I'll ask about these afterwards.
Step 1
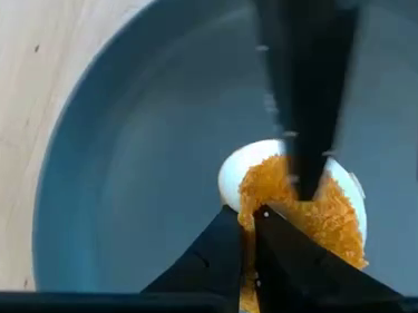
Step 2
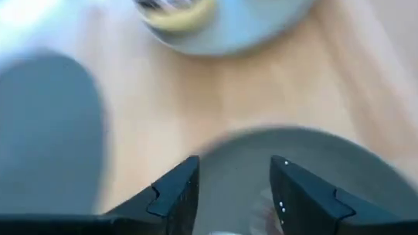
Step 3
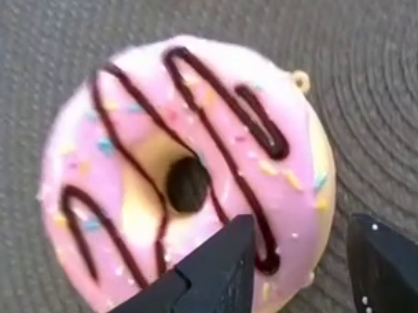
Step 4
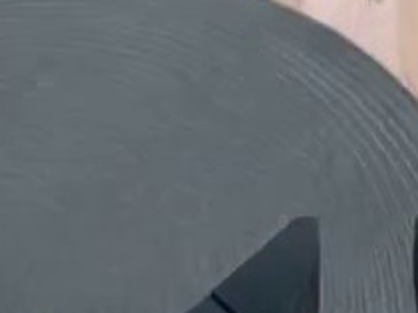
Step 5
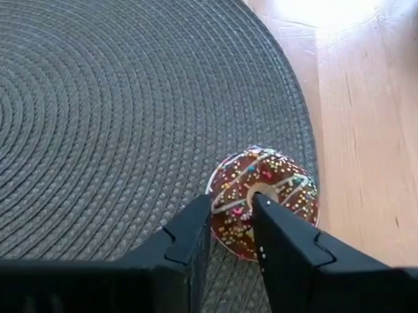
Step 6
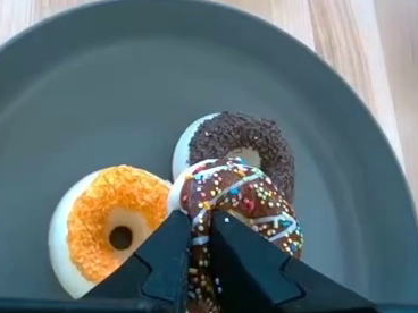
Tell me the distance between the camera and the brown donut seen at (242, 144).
In this image, the depth of the brown donut seen at (242, 144) is roughly 15 cm.

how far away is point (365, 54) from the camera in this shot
The z-distance from the camera to point (365, 54) is 26 cm.

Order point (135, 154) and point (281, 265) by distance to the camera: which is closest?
The nearer to the camera, of point (135, 154) and point (281, 265), is point (281, 265).

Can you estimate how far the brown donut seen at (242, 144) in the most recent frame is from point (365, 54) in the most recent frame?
As the crow flies, point (365, 54) in the most recent frame to the brown donut seen at (242, 144) in the most recent frame is 15 cm.

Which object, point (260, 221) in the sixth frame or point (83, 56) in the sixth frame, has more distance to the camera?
Of point (260, 221) in the sixth frame and point (83, 56) in the sixth frame, the one with the larger depth is point (83, 56) in the sixth frame.

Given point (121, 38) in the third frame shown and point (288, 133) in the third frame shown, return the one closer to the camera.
In the comparison between point (121, 38) in the third frame shown and point (288, 133) in the third frame shown, the closer to the camera is point (288, 133) in the third frame shown.

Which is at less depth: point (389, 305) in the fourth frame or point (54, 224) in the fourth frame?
Depth-wise, of point (389, 305) in the fourth frame and point (54, 224) in the fourth frame, the nearer is point (389, 305) in the fourth frame.

